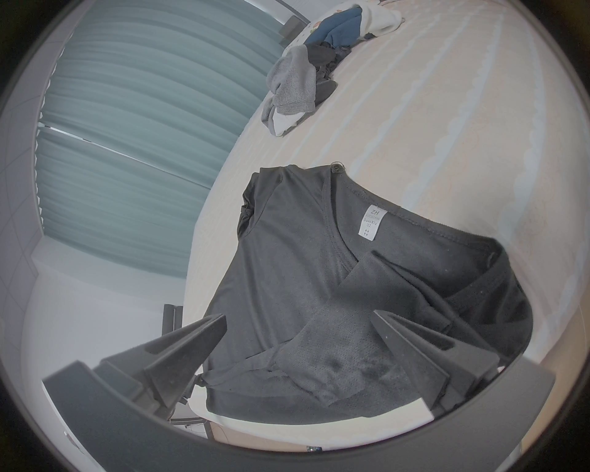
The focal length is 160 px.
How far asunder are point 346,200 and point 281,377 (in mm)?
225

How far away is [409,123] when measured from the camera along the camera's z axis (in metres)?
0.127

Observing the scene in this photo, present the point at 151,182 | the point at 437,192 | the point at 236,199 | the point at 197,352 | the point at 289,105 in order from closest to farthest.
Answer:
the point at 197,352
the point at 437,192
the point at 289,105
the point at 236,199
the point at 151,182

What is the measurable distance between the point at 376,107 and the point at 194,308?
83.8cm

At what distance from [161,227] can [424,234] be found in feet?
7.531

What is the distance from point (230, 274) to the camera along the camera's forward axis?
0.340 m

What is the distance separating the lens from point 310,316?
158 mm

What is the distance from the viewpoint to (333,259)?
15.8 centimetres

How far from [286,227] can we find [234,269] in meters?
0.177

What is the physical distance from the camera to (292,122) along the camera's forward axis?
0.308 metres

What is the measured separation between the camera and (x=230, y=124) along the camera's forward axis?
1.188 m

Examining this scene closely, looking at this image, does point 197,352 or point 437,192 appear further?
point 437,192

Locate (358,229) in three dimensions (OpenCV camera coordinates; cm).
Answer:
(6.1, -0.6, 14.8)

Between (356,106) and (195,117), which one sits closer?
(356,106)

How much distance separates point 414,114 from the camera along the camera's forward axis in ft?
0.404

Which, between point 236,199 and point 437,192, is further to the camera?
point 236,199

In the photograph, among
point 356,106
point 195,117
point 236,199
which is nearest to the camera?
point 356,106

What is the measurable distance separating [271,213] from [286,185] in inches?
2.05

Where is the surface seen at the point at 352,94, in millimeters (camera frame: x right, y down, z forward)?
(100, -242, 208)

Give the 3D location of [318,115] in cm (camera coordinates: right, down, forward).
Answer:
(4.7, -23.9, 26.9)

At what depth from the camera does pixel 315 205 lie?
0.198 m

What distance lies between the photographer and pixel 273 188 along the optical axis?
0.283m

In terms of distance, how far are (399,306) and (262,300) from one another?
185 millimetres
